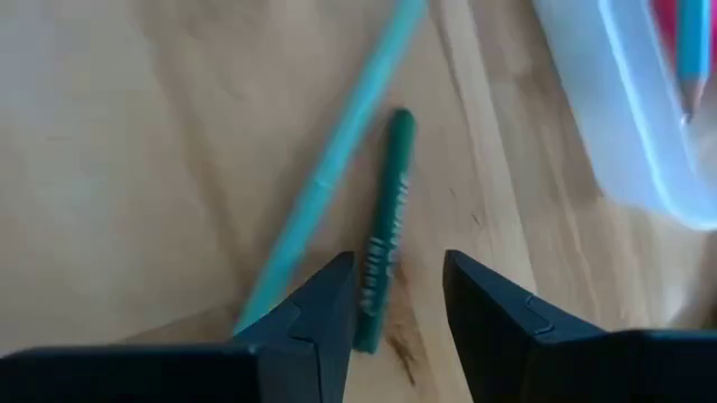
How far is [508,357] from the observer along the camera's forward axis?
0.065 metres

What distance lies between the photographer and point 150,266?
0.102 metres

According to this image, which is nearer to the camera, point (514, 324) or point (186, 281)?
point (514, 324)

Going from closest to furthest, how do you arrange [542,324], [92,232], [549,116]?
[542,324]
[92,232]
[549,116]

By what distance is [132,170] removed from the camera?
0.099 meters

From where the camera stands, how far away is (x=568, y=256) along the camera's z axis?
12.7 cm

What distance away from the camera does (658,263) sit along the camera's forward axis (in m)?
0.134

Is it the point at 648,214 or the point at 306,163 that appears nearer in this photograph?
the point at 306,163

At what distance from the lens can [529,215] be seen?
12.3cm

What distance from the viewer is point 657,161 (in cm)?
9.9

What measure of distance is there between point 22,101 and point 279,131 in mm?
65

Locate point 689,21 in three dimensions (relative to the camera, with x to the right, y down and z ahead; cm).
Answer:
(9.8, -5.4, 10.9)

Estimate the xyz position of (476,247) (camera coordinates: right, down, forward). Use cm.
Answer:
(3.7, 1.5, 12.0)

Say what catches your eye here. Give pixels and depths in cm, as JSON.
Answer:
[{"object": "dark green crayon", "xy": [384, 224], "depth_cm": 11.0}, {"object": "teal pencil", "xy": [325, 168], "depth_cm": 10.8}]

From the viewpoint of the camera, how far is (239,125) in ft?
0.341

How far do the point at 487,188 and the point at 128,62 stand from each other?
11.2 centimetres

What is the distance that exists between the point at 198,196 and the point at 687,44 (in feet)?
0.504
